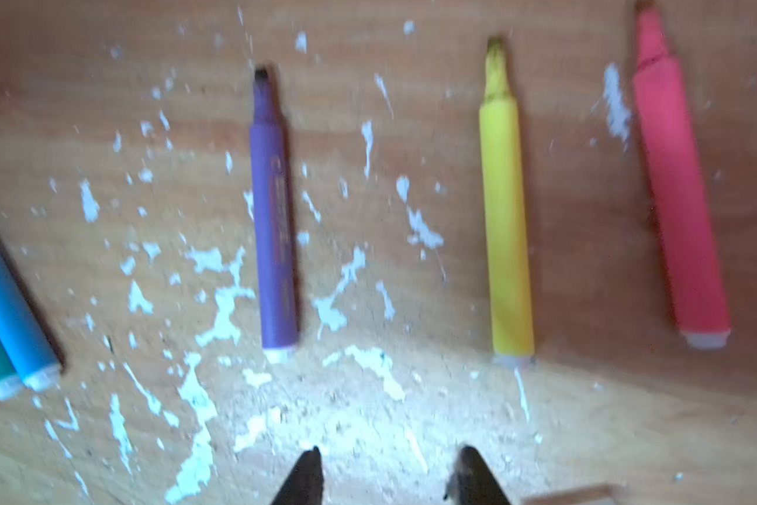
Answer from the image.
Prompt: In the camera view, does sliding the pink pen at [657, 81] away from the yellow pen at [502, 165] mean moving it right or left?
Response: right

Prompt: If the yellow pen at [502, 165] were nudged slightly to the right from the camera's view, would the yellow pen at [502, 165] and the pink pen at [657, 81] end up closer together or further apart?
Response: closer together

